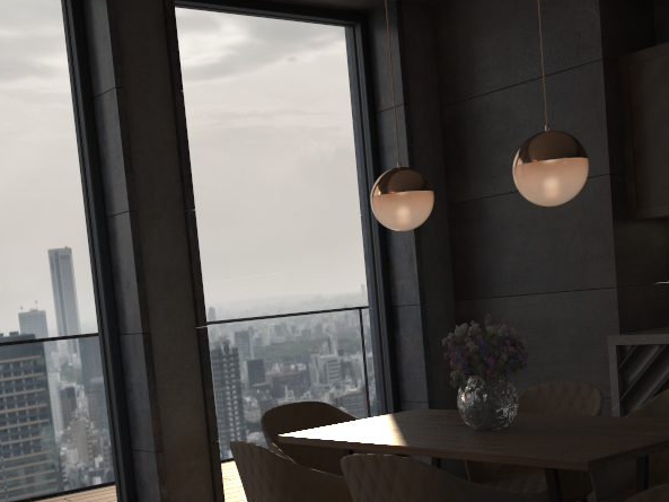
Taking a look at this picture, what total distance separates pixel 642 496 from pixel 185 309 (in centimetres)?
292

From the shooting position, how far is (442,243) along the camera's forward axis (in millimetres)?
6327

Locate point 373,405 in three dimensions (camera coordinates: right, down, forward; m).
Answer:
(0.25, 0.97, 6.20)

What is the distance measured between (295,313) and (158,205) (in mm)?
1195

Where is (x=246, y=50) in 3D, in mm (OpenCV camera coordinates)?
(-502, -1120, 5850)

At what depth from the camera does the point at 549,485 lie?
3.01 metres

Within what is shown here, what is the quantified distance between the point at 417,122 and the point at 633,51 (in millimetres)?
1294

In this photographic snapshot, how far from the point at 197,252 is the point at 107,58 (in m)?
1.03

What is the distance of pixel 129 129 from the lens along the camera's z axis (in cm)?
502

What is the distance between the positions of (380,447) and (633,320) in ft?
8.50

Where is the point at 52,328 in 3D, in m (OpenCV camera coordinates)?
(-1.41, 0.38, 4.92)

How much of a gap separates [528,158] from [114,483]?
9.54ft

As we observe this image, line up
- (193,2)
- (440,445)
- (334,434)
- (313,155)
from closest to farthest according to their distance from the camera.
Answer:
(440,445) → (334,434) → (193,2) → (313,155)

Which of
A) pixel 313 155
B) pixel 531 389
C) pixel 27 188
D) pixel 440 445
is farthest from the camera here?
pixel 313 155

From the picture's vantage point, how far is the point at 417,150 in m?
6.26

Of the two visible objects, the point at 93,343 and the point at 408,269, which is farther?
the point at 408,269

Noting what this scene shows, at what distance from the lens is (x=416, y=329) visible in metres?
6.15

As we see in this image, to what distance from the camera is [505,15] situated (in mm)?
5990

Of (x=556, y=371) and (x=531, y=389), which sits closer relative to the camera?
(x=531, y=389)

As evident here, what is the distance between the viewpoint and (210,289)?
5531 millimetres

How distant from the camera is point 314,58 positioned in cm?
616

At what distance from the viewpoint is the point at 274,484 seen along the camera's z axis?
316 cm

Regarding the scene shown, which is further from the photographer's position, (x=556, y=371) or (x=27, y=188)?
(x=556, y=371)
